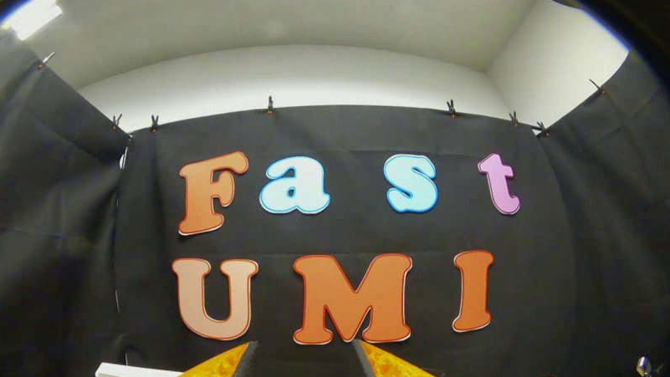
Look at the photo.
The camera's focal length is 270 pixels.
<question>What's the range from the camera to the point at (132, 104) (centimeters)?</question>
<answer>133.1</answer>
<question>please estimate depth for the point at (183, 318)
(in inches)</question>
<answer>30.2</answer>
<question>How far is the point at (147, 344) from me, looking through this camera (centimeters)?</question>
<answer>70.4</answer>
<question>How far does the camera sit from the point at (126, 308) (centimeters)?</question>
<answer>74.1</answer>
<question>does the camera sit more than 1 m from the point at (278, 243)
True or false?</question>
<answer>false</answer>
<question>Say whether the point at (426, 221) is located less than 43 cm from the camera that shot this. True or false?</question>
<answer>false</answer>
